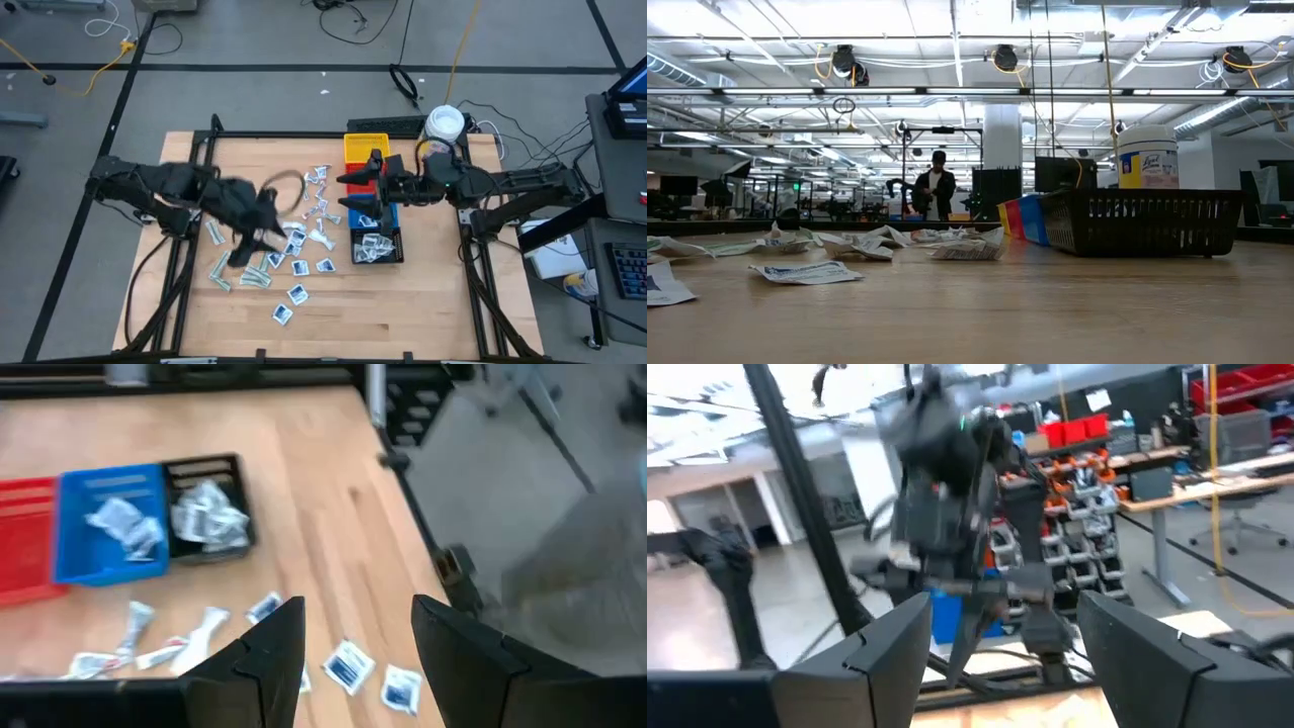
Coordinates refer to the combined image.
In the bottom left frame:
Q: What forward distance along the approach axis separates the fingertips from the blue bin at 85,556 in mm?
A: 281
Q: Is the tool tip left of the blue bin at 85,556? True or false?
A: false
